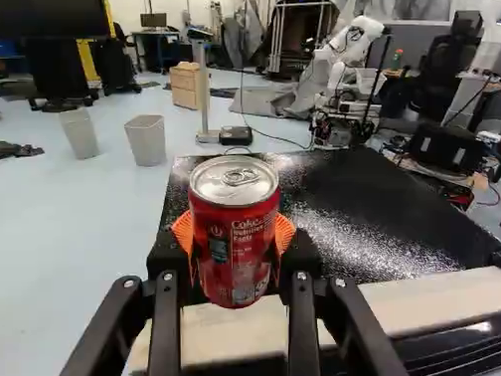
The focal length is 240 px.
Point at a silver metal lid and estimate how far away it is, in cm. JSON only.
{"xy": [222, 171], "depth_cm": 16.2}
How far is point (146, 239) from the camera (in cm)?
136.4
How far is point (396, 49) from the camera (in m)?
2.78
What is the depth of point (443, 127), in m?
1.31
